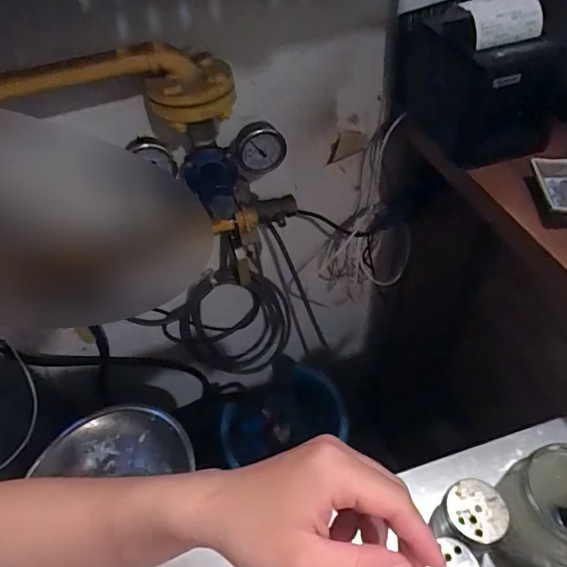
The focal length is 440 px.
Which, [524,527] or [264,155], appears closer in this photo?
[524,527]

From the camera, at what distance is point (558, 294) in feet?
2.783

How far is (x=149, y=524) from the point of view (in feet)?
0.844

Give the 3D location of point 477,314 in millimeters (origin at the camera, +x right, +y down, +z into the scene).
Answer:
(408, 65, 933)

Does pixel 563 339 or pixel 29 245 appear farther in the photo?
pixel 563 339

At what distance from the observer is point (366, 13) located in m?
0.554

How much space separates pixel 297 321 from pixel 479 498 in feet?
2.137

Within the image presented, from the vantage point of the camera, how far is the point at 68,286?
0.693 metres

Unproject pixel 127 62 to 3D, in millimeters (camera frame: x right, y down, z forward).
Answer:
(-158, -223, 449)

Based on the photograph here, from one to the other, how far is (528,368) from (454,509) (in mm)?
697

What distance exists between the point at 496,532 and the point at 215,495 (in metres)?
0.249

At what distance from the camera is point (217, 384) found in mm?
1095

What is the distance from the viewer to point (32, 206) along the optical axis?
59.6 centimetres

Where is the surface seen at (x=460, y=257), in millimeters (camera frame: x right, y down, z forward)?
(336, -49, 845)

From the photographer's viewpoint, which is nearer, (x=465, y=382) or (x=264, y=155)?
(x=264, y=155)

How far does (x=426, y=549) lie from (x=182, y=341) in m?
0.729

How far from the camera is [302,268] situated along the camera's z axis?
87.7cm

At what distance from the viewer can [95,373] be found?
91.9cm

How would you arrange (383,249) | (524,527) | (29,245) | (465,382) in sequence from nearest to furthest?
(524,527) < (29,245) < (383,249) < (465,382)

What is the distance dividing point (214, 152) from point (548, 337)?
0.765m

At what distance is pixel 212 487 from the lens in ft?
0.834

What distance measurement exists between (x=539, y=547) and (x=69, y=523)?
0.356m

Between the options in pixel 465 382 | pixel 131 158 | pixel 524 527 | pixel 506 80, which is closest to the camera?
pixel 524 527
